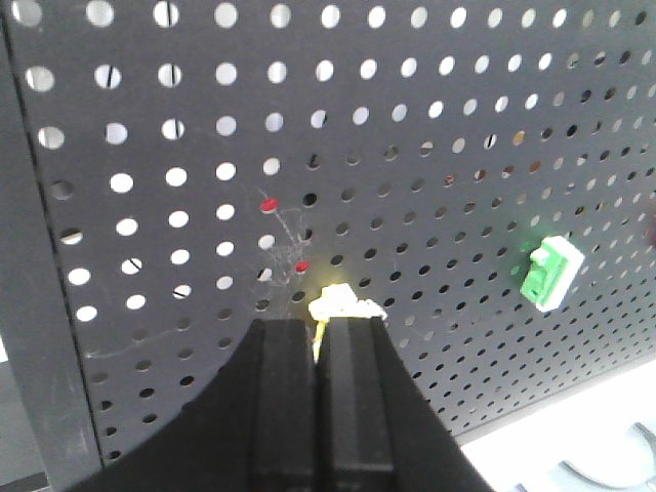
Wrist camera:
> Is the distance from the camera to the yellow lever seen at (343, 303) smaller than the distance from the camera to the point at (191, 408)?
nope
> Could you check which is nearer to the camera, the point at (295, 21) or the point at (464, 24)?
the point at (295, 21)
> Please report the distance between the lens and the point at (131, 287).
18.0 cm
